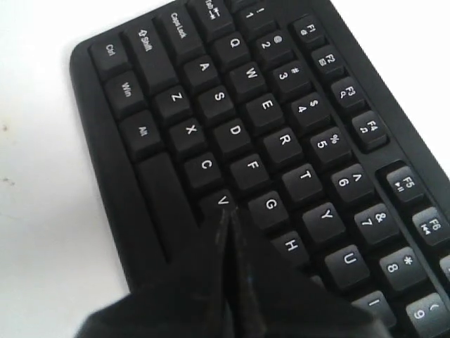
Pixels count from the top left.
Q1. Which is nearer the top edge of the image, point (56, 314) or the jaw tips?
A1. the jaw tips

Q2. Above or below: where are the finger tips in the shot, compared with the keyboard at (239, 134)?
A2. below

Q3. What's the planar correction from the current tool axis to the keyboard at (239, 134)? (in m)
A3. right: 0.006; up: 0.026

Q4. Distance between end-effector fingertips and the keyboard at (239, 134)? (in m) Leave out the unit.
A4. 0.060

